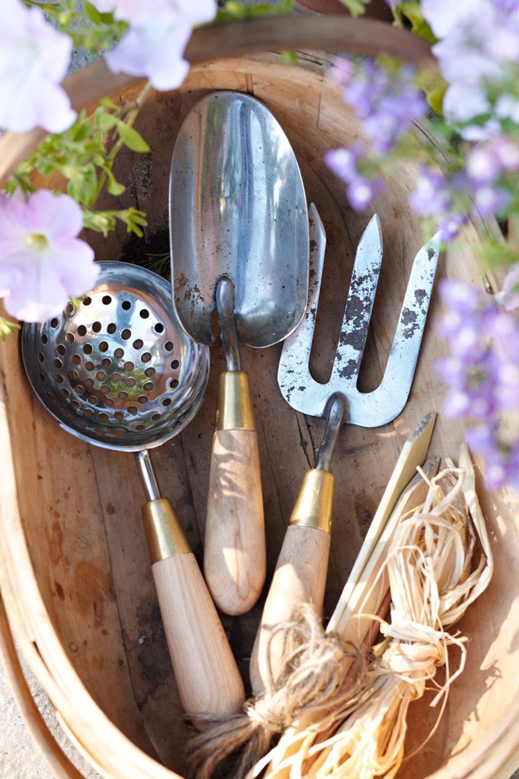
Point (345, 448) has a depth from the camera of 62 centimeters.
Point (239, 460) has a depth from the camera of 57 centimeters.
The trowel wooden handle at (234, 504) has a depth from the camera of 56 centimeters.
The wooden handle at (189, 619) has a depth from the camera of 55 centimeters.
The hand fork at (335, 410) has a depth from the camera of 60 centimeters.
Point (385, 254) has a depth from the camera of 62 centimeters.
